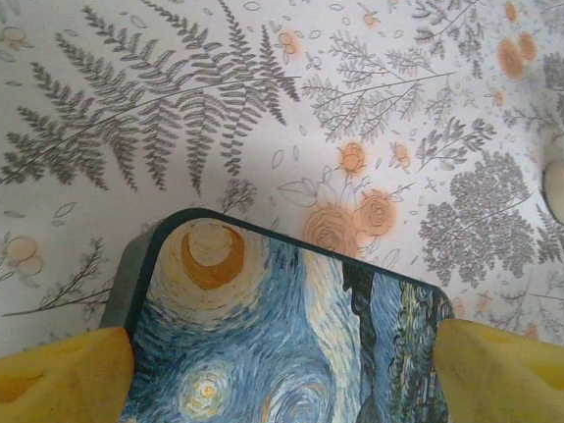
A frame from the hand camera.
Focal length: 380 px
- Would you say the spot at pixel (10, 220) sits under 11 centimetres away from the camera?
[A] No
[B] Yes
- [A] No
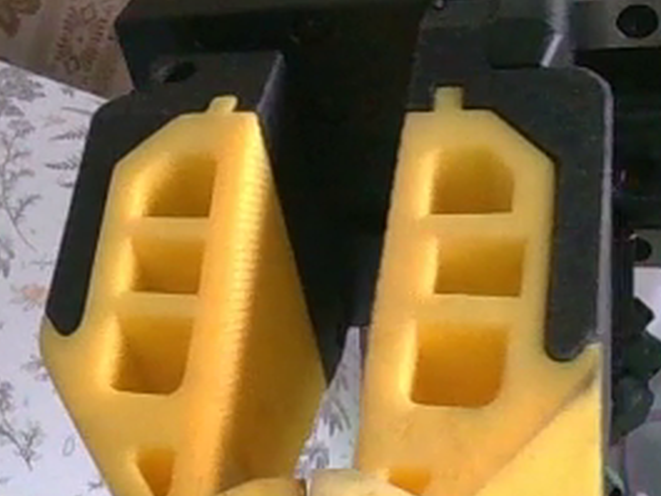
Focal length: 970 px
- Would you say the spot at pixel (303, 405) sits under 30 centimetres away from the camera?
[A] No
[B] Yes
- [B] Yes
